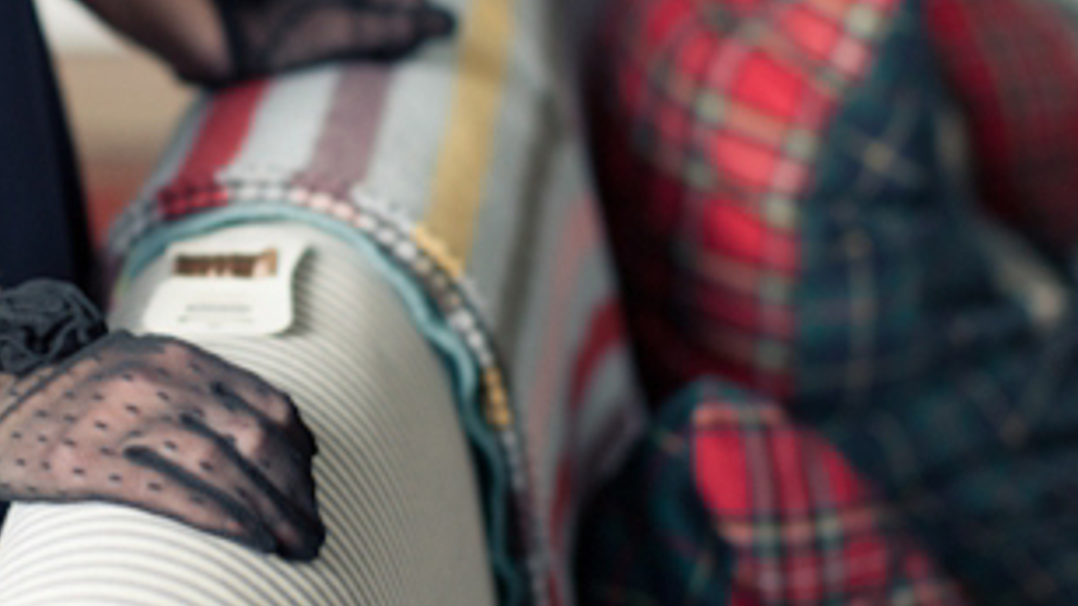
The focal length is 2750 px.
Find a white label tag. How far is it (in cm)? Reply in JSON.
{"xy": [229, 285], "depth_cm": 128.1}
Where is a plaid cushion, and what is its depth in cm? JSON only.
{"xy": [845, 250], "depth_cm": 164.6}
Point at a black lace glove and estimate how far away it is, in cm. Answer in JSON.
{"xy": [127, 425], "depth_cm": 112.3}
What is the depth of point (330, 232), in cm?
134.5
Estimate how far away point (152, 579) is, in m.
1.082
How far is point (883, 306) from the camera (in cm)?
165.9
